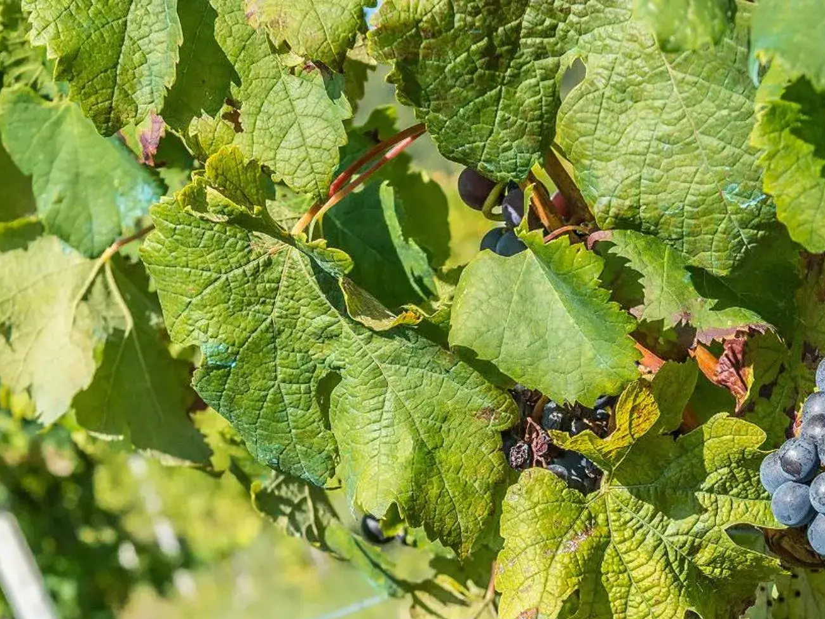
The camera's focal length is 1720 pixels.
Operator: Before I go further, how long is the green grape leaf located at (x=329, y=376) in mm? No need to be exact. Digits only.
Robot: 142
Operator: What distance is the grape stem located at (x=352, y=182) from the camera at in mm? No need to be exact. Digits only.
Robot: 607
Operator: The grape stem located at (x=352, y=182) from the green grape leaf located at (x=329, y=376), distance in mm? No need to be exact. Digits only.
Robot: 77
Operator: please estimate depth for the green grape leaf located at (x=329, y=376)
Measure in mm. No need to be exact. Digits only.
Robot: 578
